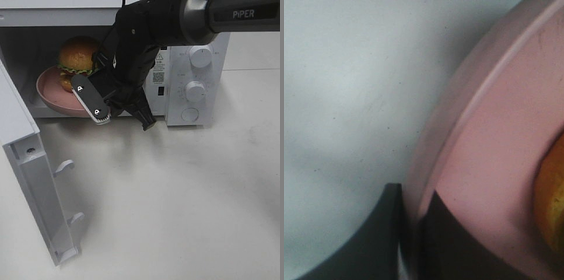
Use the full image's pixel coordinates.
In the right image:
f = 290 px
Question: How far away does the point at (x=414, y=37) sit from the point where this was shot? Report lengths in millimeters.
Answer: Around 178 millimeters.

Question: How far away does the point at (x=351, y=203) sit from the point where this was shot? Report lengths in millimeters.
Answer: Around 201 millimeters.

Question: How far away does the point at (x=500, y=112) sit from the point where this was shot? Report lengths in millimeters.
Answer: Around 120 millimeters.

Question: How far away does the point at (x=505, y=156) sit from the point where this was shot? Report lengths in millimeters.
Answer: Around 134 millimeters.

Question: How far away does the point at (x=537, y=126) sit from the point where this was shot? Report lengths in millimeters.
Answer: Around 134 millimeters.

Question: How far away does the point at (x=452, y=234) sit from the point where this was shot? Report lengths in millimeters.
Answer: Around 80 millimeters.

